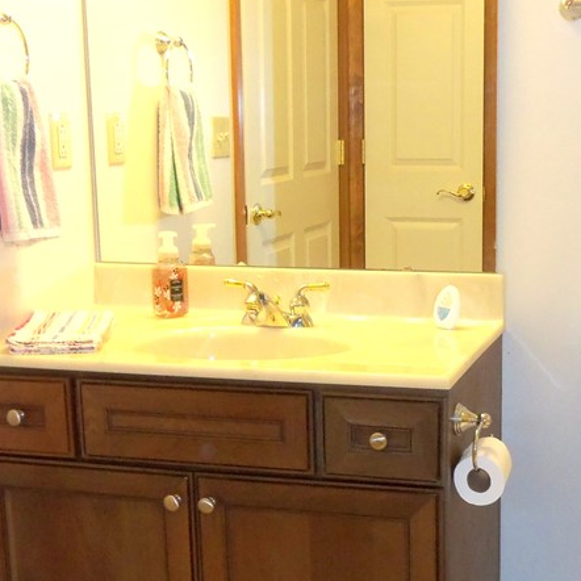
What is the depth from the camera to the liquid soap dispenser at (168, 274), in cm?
237.9
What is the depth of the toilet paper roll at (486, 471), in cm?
190.1
